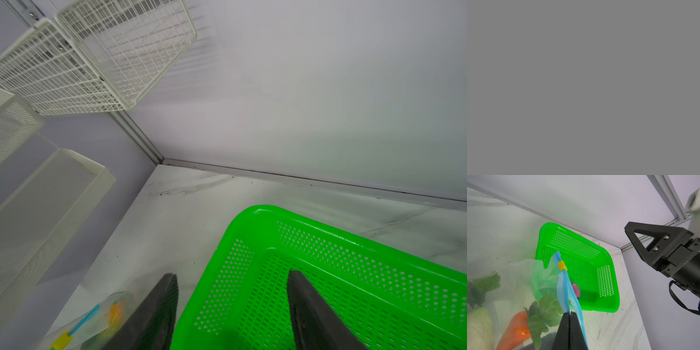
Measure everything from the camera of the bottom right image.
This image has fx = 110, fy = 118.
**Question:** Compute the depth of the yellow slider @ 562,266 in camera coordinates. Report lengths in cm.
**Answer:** About 11.2 centimetres.

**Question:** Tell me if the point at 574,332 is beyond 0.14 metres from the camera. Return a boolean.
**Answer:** false

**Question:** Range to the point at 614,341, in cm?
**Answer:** It's about 51.4 centimetres away.

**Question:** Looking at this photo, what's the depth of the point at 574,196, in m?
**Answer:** Estimated at 0.440 metres.

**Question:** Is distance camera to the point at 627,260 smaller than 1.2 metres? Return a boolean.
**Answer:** true

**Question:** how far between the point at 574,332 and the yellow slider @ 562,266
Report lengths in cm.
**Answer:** It comes to 5.8 centimetres.

